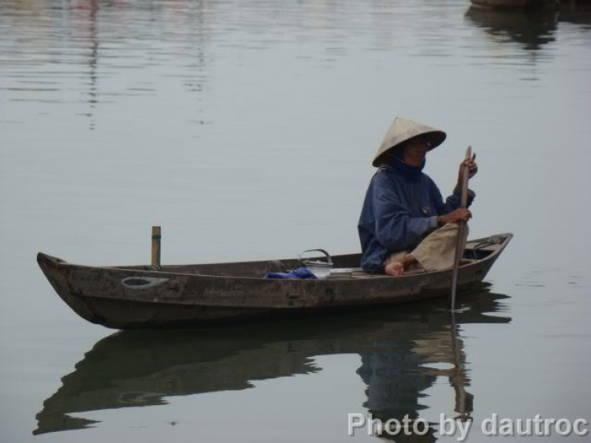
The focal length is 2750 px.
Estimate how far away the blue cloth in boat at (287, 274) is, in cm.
1892.2
